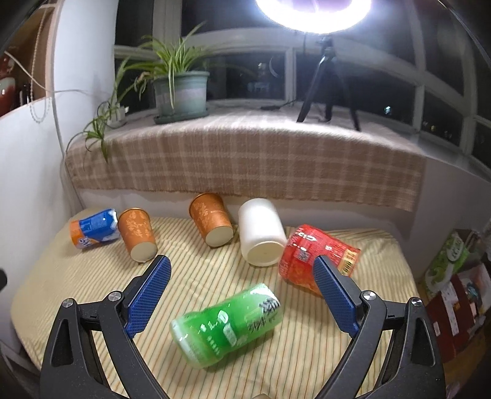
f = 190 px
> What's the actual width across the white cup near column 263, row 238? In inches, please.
2.6 inches.
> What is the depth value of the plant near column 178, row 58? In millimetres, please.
316 millimetres.
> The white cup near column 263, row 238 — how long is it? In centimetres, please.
11.3 centimetres.
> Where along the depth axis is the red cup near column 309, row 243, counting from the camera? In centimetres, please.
22.0 centimetres.
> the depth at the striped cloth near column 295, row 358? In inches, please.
6.4 inches.
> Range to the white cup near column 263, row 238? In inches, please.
10.1 inches.
